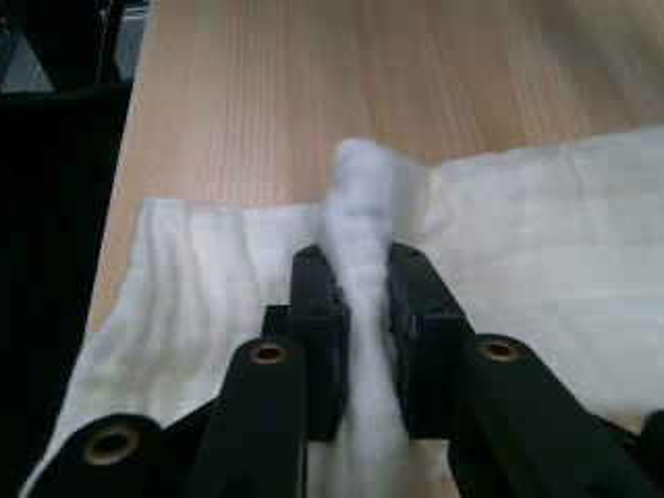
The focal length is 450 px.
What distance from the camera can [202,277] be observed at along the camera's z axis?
0.12 m

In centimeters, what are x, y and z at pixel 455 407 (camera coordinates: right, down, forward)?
(2.0, 2.6, 7.5)

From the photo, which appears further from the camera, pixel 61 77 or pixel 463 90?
pixel 61 77

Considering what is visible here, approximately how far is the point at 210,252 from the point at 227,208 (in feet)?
0.05

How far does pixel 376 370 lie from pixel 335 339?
0.042 feet

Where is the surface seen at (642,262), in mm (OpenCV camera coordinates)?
(78, 3, 116)

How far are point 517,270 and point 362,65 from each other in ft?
0.28

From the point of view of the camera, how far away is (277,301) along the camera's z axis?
98 millimetres

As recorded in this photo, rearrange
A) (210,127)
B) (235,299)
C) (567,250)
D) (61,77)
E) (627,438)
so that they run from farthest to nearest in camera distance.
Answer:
1. (61,77)
2. (210,127)
3. (567,250)
4. (235,299)
5. (627,438)

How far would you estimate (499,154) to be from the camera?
13.2 centimetres

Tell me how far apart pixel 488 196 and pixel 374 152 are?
0.04 metres

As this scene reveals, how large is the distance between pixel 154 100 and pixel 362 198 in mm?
93

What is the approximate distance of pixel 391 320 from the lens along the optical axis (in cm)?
8.8

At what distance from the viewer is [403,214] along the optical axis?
0.348ft

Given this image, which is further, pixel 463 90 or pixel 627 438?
pixel 463 90

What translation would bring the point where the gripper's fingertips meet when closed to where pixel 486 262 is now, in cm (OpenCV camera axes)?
(3.5, -0.5, 0.5)

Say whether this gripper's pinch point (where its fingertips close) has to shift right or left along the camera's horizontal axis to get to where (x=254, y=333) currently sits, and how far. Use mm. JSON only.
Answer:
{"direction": "left", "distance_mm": 22}

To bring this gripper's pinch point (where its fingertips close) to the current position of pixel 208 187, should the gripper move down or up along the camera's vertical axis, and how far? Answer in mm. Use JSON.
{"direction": "up", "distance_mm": 27}

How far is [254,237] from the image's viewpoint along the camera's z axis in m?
0.12

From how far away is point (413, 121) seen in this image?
0.463 ft

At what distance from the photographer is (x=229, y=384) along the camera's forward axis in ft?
0.20

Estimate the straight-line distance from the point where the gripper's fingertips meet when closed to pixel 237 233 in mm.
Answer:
36

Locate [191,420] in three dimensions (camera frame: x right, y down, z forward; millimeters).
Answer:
(-21, 25, 65)

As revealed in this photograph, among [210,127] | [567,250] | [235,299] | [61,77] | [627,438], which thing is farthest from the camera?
[61,77]

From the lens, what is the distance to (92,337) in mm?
111

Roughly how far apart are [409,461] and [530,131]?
0.339ft

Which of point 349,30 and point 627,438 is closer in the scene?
point 627,438
